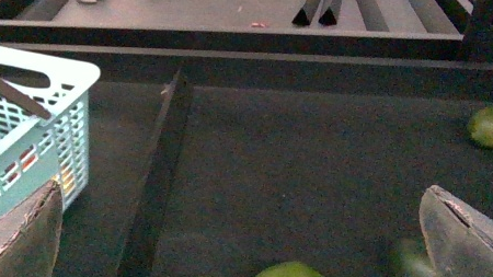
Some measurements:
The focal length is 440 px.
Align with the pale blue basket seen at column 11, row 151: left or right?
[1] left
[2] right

[1]

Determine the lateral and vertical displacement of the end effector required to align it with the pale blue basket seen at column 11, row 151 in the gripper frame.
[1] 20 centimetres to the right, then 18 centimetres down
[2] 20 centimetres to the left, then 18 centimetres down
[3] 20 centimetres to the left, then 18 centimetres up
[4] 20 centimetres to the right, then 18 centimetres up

[2]

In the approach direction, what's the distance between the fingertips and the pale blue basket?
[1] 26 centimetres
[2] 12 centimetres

[1]

